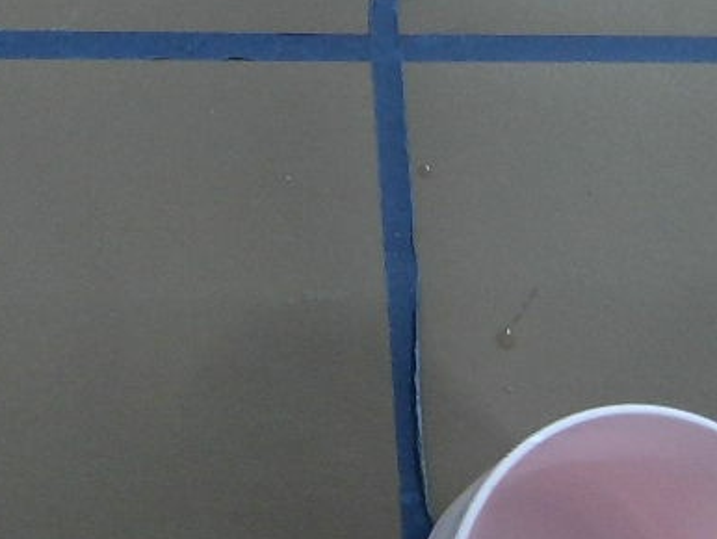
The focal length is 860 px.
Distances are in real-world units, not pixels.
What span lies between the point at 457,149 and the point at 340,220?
4.3cm

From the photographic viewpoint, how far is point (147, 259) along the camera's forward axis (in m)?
0.24

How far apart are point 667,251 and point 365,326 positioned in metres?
0.10

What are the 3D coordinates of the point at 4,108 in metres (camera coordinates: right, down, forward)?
(-0.104, -0.047, 0.252)

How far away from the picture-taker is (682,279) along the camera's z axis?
0.26m

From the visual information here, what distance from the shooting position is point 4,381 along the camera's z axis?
9.17 inches

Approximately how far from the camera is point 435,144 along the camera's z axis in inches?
10.38

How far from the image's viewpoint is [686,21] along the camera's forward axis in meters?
0.28

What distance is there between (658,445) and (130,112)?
0.17m

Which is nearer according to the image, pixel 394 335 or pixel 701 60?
pixel 394 335

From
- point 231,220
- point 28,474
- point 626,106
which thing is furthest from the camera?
point 626,106

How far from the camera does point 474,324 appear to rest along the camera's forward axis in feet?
0.82

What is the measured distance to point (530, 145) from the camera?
0.27 metres

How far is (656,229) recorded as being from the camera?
0.866ft

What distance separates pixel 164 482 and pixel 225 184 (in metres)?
0.08

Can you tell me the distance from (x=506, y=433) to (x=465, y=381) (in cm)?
1.8

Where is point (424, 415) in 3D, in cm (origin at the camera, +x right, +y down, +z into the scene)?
(1.8, 4.0, 24.2)

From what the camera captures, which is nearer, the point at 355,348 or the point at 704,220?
the point at 355,348

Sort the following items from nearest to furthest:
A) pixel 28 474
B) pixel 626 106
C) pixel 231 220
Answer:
pixel 28 474, pixel 231 220, pixel 626 106

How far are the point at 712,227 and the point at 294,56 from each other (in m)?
0.14

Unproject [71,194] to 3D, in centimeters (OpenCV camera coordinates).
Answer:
(-8.2, -2.2, 24.8)

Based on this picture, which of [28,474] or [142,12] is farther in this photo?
[142,12]

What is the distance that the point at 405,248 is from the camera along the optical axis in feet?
0.83
